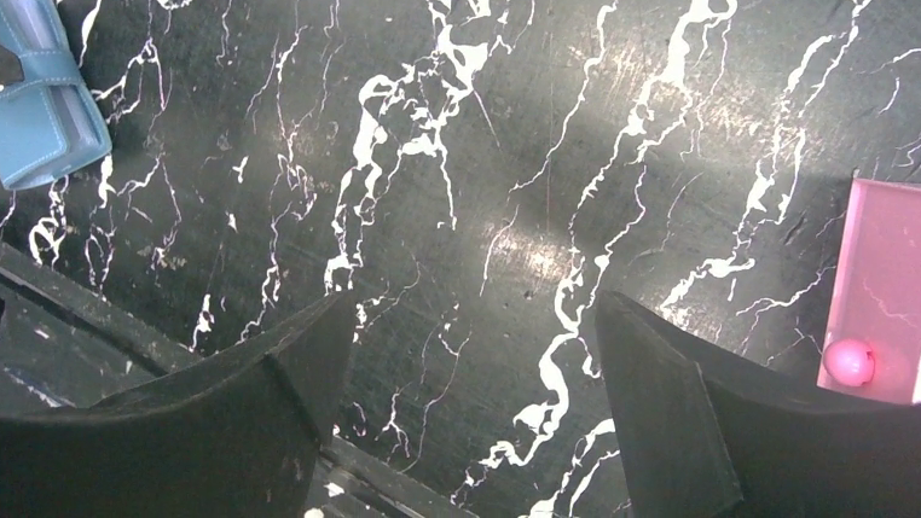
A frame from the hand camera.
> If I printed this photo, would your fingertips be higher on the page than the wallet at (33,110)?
no
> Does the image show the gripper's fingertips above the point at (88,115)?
no
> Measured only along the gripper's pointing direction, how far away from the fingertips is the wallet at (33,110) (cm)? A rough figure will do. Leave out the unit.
17
